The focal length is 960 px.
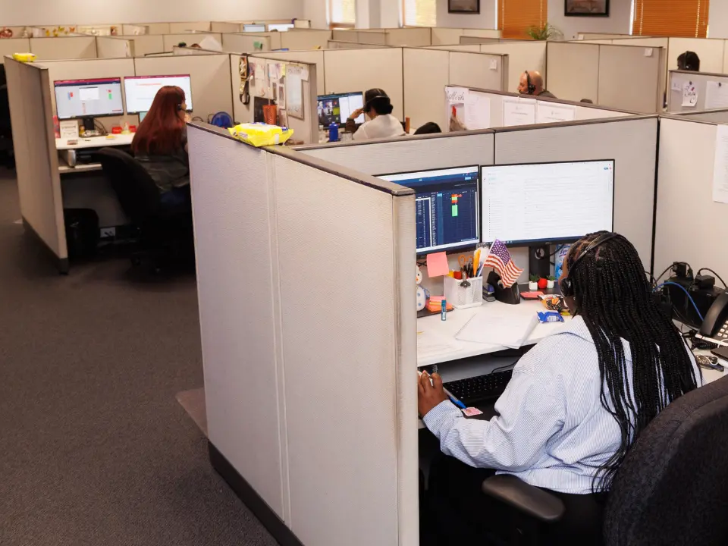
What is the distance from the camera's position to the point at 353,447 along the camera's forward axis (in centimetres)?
215

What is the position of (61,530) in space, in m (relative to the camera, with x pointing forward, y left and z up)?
(2.79, 0.85, -0.73)

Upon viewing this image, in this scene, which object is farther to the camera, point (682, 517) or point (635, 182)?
point (635, 182)

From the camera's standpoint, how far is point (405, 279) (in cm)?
187

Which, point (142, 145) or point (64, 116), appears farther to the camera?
point (64, 116)

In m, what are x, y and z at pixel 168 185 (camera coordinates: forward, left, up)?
(5.17, 1.03, 0.46)

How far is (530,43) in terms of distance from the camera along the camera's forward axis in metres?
6.46

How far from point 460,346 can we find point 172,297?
2.87 meters

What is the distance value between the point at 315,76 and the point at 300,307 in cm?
277

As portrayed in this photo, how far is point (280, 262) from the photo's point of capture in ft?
7.62

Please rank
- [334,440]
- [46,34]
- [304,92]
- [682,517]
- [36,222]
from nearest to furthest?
[682,517] → [334,440] → [304,92] → [36,222] → [46,34]

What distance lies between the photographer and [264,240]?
7.90 ft

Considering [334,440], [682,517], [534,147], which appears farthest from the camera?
[534,147]

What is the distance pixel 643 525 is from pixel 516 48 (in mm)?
5151

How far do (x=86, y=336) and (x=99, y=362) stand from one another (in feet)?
1.22

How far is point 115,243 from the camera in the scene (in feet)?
19.8

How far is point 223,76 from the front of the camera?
620 cm

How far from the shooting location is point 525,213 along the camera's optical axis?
9.24 feet

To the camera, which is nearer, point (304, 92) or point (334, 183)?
point (334, 183)

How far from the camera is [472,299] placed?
2.78m

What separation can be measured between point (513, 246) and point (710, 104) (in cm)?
276

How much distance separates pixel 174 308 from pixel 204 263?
79.4 inches

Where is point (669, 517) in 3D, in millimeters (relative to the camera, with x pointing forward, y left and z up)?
(1729, -557, -447)
